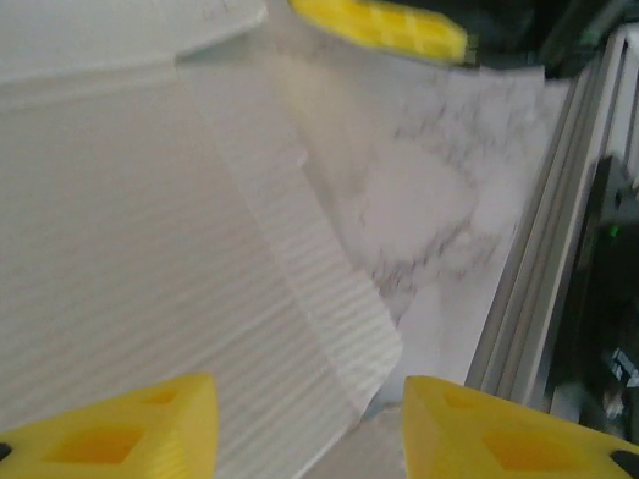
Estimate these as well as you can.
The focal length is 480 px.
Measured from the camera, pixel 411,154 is 21.4 cm away.
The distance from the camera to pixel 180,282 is 13.2 cm.
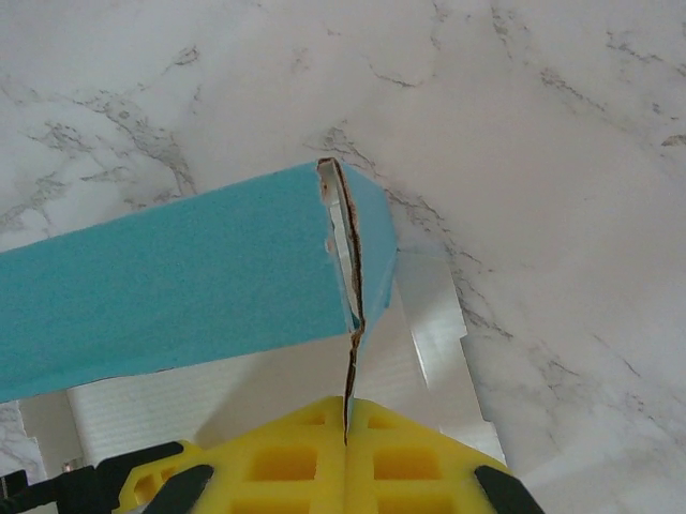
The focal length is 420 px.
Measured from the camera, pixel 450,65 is 18.6 cm away.
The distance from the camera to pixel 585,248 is 18.0 cm.
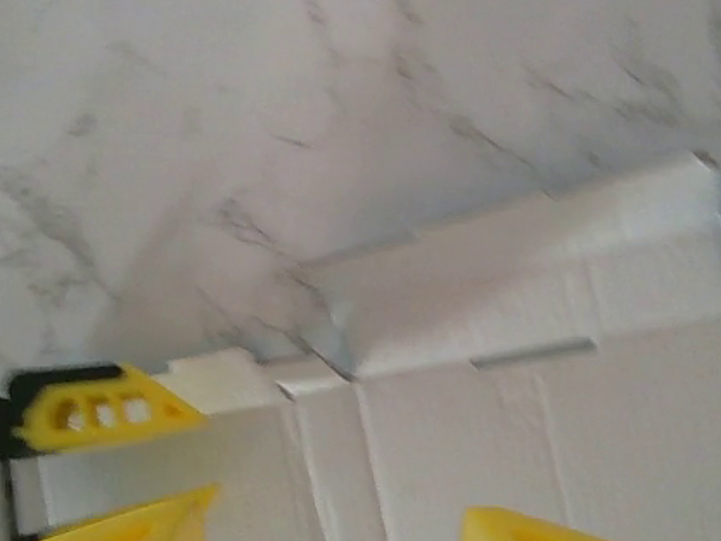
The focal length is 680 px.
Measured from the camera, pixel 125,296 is 28.9 cm away.
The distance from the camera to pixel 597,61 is 22.0 cm.
